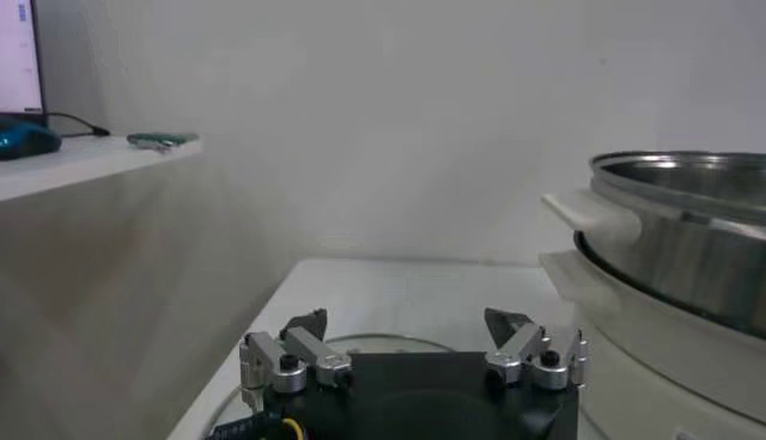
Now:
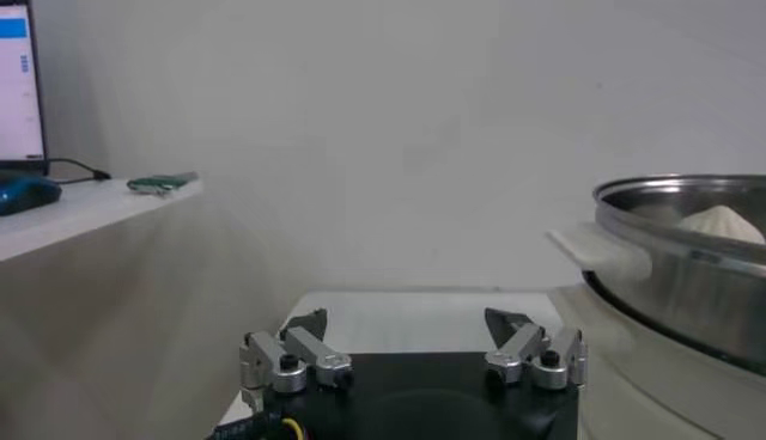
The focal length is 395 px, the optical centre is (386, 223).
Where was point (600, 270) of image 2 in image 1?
[590, 232]
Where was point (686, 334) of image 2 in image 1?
[670, 294]
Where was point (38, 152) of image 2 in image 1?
[37, 105]
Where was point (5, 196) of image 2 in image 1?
[5, 141]
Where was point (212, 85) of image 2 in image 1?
[214, 44]
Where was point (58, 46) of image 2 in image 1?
out of view
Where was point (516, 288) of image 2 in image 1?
[510, 262]
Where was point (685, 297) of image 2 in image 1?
[672, 258]
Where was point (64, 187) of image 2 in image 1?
[63, 138]
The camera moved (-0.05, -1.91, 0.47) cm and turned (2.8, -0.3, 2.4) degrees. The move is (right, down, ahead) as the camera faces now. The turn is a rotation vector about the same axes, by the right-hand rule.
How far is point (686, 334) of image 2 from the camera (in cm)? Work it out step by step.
Match in image 1: (670, 294)
Lens distortion: small
Without the rotation = (670, 294) rotated by (-2.8, 0.3, -2.4) degrees = (679, 302)
Disparity in y = 302 - 334 = -32 px
Pixels from centre = 302 - 223 = 79 px
Depth = (focal length * move down - pixels from centre * move ahead) / disparity = (395 * (-1.91) - 79 * 0.47) / (-32) = (-754.45 - 37.13) / (-32) = -791.58 / (-32) = 24.7 cm
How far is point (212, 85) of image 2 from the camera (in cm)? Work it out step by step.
Match in image 1: (214, 44)
Lens distortion: small
Without the rotation = (214, 44) rotated by (-2.8, 0.3, -2.4) degrees = (213, 74)
Disparity in y = 74 - 85 = -11 px
Pixels from centre = 74 - 223 = -149 px
Depth = (focal length * move down - pixels from centre * move ahead) / disparity = (395 * (-1.91) - (-149) * 0.47) / (-11) = (-754.45 - (-70.03)) / (-11) = -684.42 / (-11) = 62.2 cm
